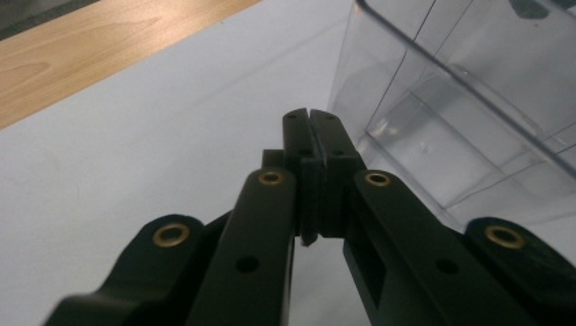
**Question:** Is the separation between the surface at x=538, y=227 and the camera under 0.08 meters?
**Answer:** No.

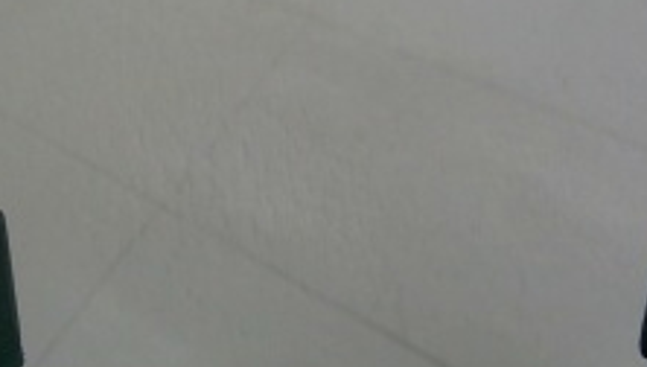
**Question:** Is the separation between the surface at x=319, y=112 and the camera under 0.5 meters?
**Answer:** Yes.

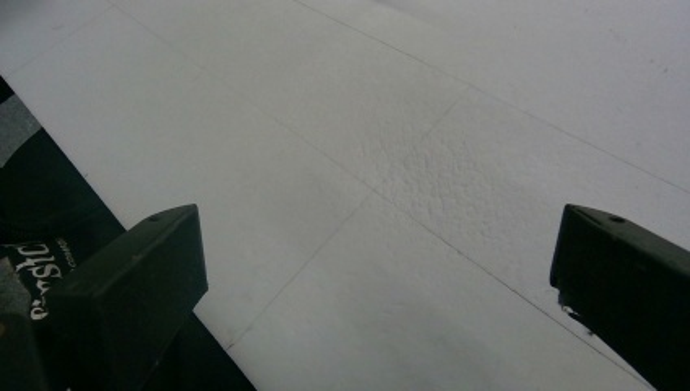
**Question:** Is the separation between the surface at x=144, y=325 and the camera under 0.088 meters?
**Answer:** Yes.

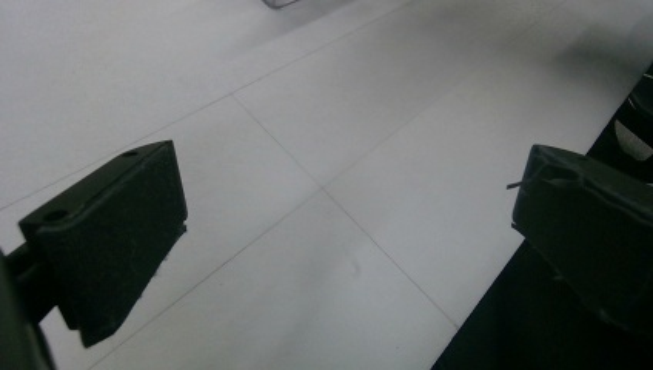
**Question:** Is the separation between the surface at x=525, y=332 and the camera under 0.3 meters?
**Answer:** Yes.

